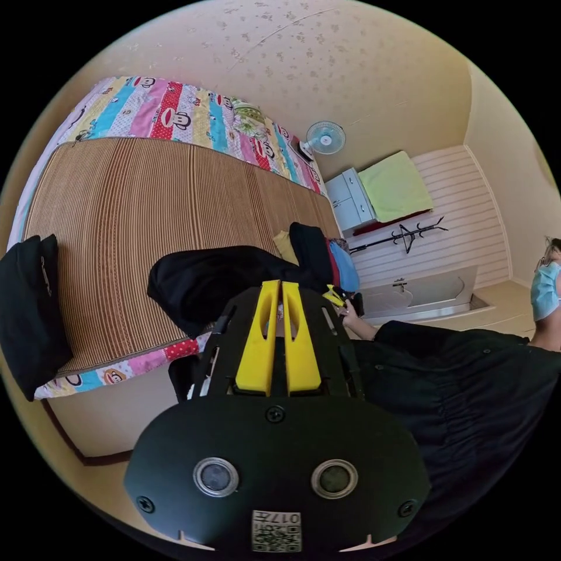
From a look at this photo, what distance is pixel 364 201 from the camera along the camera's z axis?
2119 mm

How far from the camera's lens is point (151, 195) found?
0.41 meters

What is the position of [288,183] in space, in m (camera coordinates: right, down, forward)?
(0.037, -0.745, 1.050)

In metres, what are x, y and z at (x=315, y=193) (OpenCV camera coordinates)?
(0.291, -0.847, 1.337)

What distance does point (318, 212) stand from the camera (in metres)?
1.27

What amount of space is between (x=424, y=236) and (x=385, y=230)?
666 mm

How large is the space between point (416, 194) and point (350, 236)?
1.31 metres

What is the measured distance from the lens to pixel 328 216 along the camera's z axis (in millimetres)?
1389

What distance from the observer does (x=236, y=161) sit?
0.72 m

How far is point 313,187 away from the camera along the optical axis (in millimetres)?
1339

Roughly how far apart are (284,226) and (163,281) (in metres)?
0.71

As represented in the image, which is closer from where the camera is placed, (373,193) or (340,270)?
(340,270)

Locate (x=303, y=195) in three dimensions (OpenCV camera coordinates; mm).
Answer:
(154, -709, 1161)

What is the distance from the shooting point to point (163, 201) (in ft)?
1.45

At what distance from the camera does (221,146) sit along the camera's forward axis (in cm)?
66.4

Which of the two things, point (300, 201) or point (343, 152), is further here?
point (343, 152)

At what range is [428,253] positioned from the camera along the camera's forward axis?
6.491 feet

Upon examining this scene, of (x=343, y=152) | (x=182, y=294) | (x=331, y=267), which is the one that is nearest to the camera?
(x=182, y=294)

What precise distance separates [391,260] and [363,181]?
136.5 centimetres

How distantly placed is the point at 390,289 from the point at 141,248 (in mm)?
2663

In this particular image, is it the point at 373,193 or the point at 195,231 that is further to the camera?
the point at 373,193

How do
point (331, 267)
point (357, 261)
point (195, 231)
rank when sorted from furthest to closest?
point (357, 261) → point (331, 267) → point (195, 231)

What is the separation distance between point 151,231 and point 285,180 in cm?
94.5
